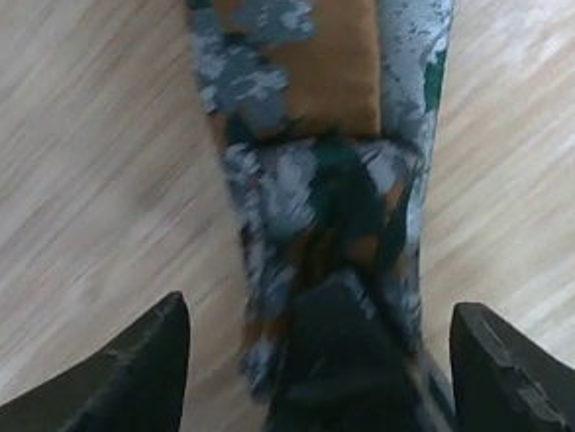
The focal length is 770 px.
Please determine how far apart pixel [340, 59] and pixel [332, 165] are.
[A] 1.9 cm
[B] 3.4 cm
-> A
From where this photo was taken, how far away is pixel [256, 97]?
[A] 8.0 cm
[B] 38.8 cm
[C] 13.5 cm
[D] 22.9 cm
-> C
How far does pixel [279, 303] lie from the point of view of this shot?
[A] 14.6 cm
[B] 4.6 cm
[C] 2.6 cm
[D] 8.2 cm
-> A
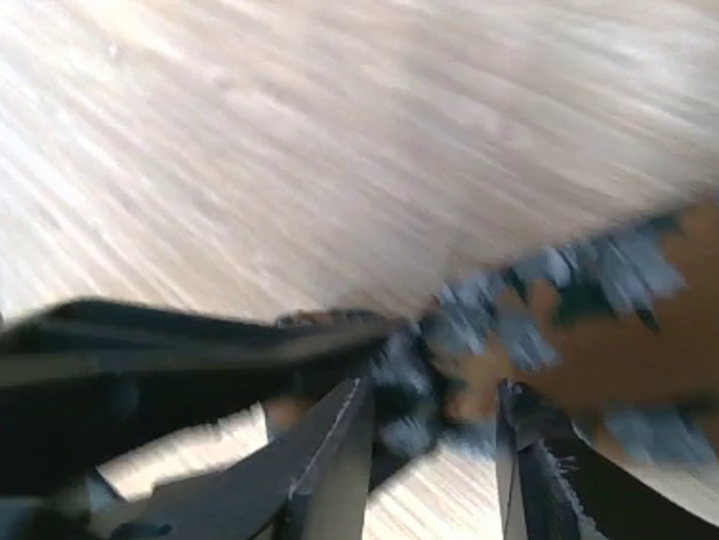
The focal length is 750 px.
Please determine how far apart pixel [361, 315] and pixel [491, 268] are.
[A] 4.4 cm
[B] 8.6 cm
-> A
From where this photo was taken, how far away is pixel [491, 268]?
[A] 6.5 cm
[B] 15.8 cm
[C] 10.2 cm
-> B
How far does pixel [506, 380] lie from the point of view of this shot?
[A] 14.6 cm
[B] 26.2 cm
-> A
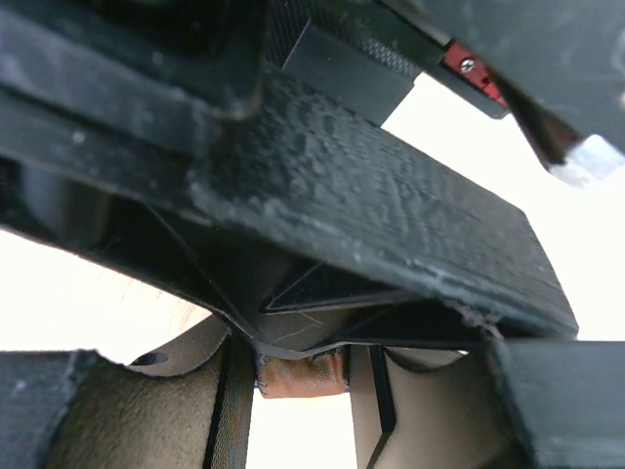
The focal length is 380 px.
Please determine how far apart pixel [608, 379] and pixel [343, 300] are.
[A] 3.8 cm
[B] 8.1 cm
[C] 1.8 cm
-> A
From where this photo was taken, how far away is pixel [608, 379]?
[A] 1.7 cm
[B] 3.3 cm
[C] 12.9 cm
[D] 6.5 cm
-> B
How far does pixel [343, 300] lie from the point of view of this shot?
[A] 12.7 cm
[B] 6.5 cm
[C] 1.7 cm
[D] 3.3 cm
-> B
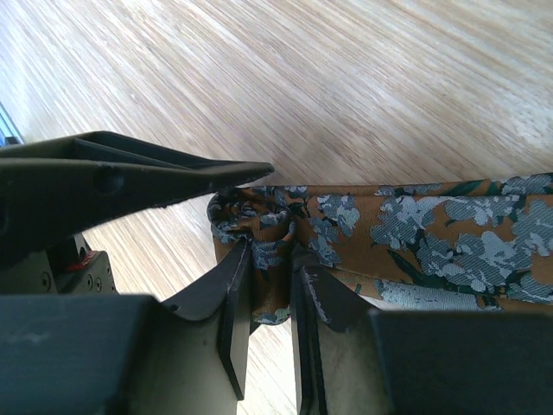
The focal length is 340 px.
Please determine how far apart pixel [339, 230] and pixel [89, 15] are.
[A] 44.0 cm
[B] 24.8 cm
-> B
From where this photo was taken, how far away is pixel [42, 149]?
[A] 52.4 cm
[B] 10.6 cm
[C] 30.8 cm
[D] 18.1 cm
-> B
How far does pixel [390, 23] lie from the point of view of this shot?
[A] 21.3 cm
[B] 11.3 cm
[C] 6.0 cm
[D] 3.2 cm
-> B
